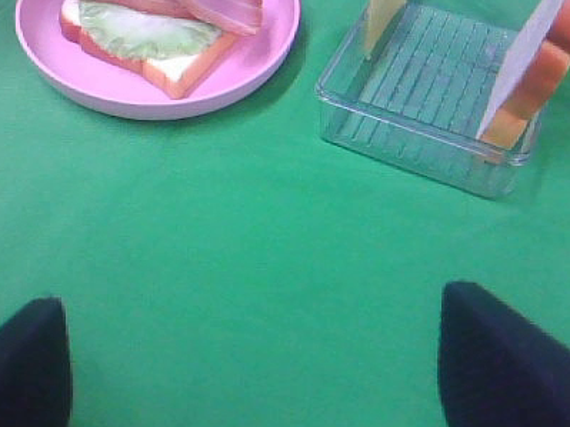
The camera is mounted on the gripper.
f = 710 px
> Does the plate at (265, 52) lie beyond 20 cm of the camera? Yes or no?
Yes
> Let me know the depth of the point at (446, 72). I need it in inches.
20.4 in
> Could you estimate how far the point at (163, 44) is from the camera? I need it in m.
0.484 m
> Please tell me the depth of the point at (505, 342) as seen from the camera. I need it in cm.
9.9 cm
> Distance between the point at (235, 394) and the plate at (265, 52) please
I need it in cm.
25.3 cm
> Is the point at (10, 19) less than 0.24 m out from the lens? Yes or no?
No
